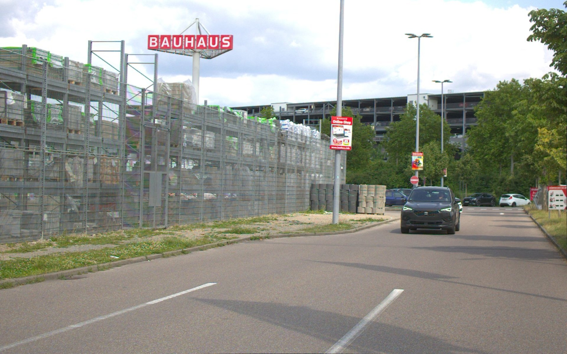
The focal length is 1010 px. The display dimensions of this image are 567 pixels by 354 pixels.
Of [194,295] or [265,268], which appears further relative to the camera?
[265,268]

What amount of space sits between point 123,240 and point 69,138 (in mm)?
3039

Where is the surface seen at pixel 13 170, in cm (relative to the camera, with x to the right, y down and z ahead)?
(-574, -6, 2165)

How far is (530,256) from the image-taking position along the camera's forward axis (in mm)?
23551

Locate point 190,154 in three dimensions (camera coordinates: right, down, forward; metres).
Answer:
(-2.98, -0.62, 33.09)

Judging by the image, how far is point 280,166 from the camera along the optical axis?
46.0m

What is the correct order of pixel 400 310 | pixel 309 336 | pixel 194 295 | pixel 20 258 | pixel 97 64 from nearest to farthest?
pixel 309 336, pixel 400 310, pixel 194 295, pixel 20 258, pixel 97 64

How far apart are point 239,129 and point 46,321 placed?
28.1 m

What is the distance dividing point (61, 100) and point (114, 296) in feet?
34.9

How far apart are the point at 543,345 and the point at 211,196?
85.4 feet

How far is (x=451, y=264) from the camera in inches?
820

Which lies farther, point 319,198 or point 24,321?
point 319,198

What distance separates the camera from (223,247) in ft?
83.7

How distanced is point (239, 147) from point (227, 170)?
4058 millimetres

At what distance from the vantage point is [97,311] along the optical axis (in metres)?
12.2

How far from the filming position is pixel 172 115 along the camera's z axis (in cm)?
3500

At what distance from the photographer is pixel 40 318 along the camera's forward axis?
11.5 m

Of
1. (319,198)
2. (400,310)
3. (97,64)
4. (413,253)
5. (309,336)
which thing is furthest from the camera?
(319,198)

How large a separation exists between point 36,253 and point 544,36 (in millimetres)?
11774

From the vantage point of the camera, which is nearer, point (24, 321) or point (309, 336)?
point (309, 336)

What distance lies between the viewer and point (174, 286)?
50.4 ft

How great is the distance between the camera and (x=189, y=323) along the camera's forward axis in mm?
11137

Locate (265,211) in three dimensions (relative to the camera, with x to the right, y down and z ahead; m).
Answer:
(-0.68, 1.64, 43.44)
